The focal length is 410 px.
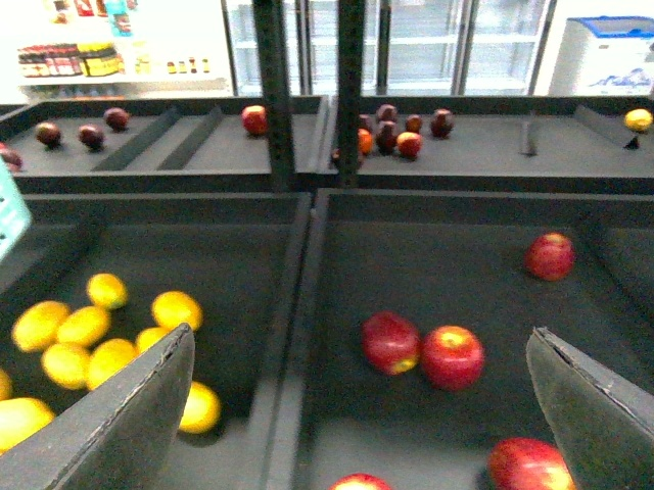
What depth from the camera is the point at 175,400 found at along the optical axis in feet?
0.29

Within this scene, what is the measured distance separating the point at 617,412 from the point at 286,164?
84.3cm

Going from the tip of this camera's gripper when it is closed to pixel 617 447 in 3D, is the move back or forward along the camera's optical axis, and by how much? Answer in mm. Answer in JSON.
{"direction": "back", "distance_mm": 27}

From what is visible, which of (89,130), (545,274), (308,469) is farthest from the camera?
(89,130)

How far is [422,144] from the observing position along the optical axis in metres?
1.29

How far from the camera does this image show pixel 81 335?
24.26 inches

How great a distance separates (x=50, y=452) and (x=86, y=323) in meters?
0.67

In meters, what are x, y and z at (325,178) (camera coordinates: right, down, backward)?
(-0.004, -0.167, -0.947)

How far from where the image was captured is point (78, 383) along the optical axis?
1.814 ft

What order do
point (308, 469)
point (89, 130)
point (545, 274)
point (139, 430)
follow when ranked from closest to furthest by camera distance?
point (139, 430) < point (308, 469) < point (545, 274) < point (89, 130)

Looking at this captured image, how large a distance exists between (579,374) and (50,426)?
9.8cm

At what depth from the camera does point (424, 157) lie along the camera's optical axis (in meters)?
1.20

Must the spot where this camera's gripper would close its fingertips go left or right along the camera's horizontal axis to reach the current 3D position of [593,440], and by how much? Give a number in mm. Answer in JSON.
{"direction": "right", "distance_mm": 44}

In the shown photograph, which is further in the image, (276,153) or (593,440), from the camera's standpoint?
(276,153)

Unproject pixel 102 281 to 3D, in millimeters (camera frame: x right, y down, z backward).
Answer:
(-391, 55, -705)

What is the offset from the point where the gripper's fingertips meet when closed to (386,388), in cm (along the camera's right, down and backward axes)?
(7.5, 17.0, -46.4)

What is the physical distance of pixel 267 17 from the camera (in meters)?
0.72

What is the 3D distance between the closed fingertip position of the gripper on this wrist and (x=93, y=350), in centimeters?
65.8

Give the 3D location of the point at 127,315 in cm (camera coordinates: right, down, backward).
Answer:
(-34.5, 11.4, -69.7)

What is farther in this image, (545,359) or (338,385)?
(338,385)

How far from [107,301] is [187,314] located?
0.17 metres

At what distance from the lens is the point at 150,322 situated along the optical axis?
0.69 meters

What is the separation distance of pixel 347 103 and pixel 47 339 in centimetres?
67.8

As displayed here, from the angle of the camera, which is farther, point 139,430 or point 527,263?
point 527,263

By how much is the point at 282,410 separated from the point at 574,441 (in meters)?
0.42

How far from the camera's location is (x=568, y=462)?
0.284ft

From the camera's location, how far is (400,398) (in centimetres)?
55.1
